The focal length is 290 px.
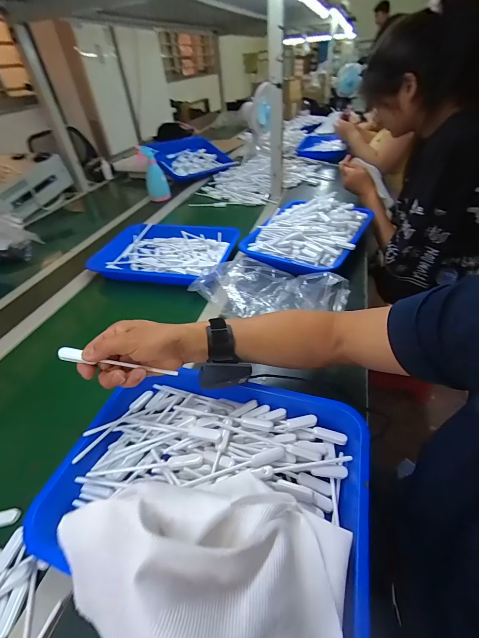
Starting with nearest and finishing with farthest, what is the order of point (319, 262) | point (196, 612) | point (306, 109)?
1. point (196, 612)
2. point (319, 262)
3. point (306, 109)

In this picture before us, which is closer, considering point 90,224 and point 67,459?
point 67,459

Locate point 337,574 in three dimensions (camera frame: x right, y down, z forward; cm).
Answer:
(8.7, 22.8, 26.2)

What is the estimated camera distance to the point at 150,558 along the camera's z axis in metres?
0.208

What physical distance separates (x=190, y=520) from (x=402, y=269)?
2.770 ft

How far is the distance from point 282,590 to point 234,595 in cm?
4.3

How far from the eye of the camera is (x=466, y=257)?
2.684ft

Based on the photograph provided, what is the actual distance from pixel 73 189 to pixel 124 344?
135.7 centimetres

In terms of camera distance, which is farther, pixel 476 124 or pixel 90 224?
pixel 90 224

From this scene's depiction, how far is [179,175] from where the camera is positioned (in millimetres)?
1245

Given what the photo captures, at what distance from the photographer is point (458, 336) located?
26.4 cm

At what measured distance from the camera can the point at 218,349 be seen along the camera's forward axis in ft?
1.335

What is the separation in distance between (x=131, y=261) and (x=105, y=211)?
0.898 metres

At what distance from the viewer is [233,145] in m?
1.834

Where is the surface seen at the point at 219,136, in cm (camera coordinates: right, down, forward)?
(-15.4, -141.2, 227.8)

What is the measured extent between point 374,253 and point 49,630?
1.156 m

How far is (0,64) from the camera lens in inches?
72.82

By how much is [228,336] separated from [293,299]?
0.284m

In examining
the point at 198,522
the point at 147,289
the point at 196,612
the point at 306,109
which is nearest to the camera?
the point at 196,612

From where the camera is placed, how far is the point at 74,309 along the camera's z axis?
71.1 cm

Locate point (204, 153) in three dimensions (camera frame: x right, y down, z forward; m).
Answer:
(-0.173, -0.808, 1.439)

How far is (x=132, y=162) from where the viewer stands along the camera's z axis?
4.820ft

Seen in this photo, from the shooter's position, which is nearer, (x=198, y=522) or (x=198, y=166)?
(x=198, y=522)
